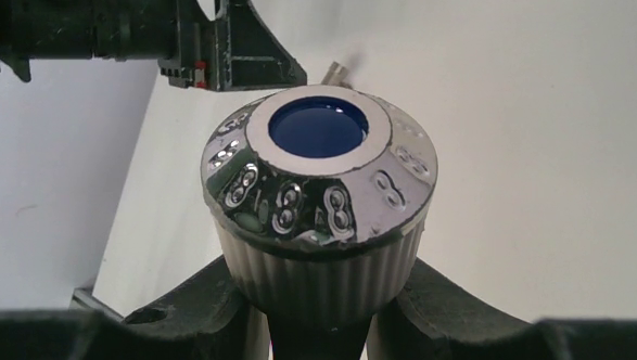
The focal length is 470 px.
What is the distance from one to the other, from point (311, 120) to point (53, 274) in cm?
87.6

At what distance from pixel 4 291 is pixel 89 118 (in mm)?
311

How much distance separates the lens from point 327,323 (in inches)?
3.14

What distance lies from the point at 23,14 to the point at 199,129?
39.5 centimetres

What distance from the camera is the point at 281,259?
0.066m

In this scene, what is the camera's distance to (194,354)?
0.149ft

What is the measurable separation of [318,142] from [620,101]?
328 millimetres

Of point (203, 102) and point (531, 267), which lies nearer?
point (531, 267)

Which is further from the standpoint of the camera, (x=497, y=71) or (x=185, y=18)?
(x=497, y=71)

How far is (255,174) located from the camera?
68 mm

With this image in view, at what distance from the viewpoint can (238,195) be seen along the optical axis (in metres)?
0.068

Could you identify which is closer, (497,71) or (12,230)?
(497,71)

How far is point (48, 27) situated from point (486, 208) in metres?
0.339

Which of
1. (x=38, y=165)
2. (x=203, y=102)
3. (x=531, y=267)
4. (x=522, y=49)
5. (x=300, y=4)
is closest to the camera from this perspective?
(x=531, y=267)

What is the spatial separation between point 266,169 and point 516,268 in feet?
1.044

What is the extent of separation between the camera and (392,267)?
0.074 m

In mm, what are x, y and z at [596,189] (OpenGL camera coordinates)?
(191, -6, -316)

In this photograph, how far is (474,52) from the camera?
0.408 meters

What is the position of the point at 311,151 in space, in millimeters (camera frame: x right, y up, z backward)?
(-1, 4, -71)

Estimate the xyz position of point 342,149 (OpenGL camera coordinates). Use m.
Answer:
(0.004, 0.005, -0.072)

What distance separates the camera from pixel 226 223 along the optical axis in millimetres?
69

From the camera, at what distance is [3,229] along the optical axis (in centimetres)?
74.5

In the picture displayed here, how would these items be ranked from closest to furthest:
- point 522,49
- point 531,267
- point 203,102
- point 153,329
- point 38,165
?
1. point 153,329
2. point 531,267
3. point 522,49
4. point 203,102
5. point 38,165
